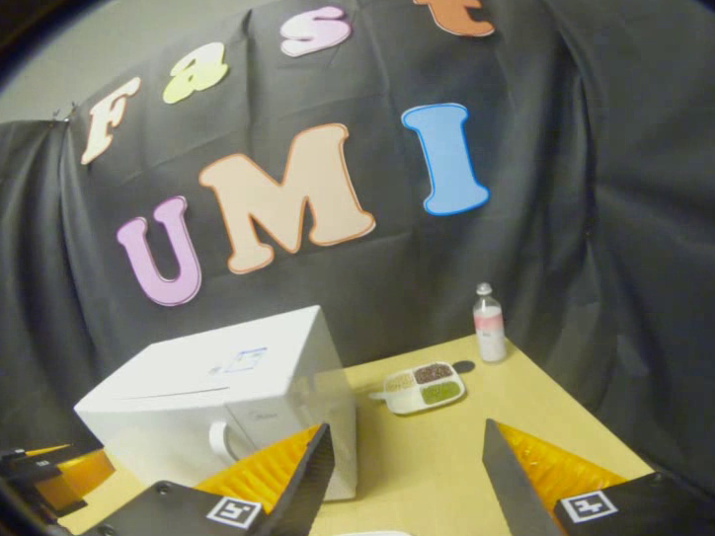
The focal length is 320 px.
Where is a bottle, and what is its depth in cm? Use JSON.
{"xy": [489, 322], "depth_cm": 61.4}
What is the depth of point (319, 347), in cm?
45.8
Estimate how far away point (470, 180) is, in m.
0.676
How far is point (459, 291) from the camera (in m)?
0.763
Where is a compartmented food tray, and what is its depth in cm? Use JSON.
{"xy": [425, 386], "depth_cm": 61.1}
